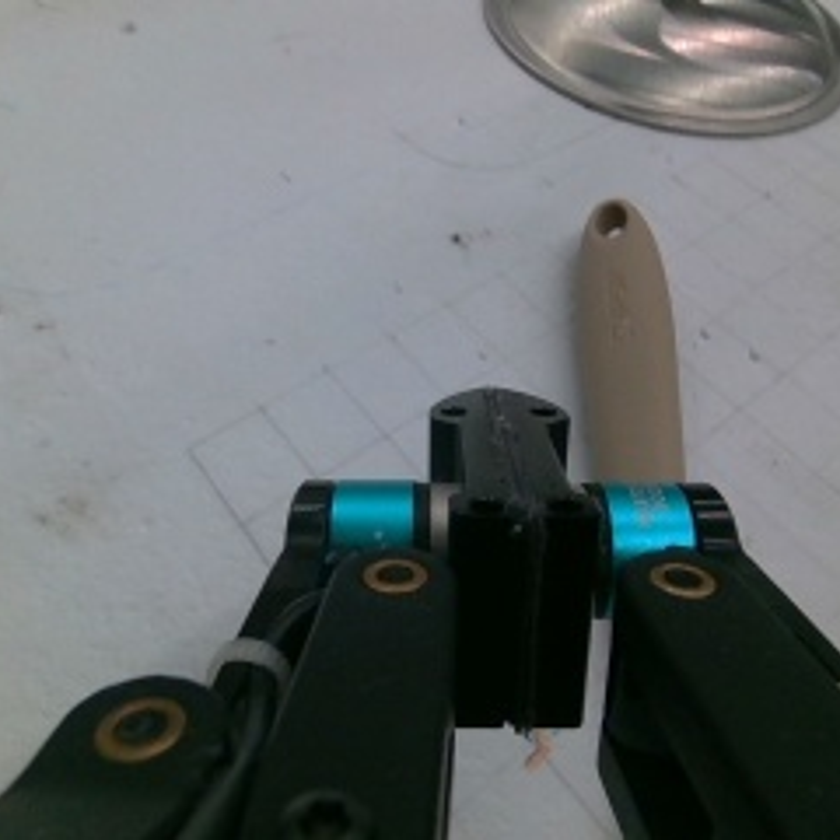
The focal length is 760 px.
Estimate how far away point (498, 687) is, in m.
0.071
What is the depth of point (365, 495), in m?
0.075
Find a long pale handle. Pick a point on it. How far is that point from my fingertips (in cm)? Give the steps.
Where the fingertips would meet: at (481, 470), depth ≈ 11.4 cm
Long pale handle: at (624, 309), depth ≈ 19.8 cm
Ahead = object depth - fingertip depth = 19.8 - 11.4 = 8.4 cm
Right of the fingertips ≈ 4.4 cm
Down from the fingertips ≈ -3.6 cm
Straight-line distance = √(ahead² + right² + down²) = √(8.4² + 4.4² + (-3.6)²) = 10.1 cm
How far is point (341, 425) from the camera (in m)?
0.183
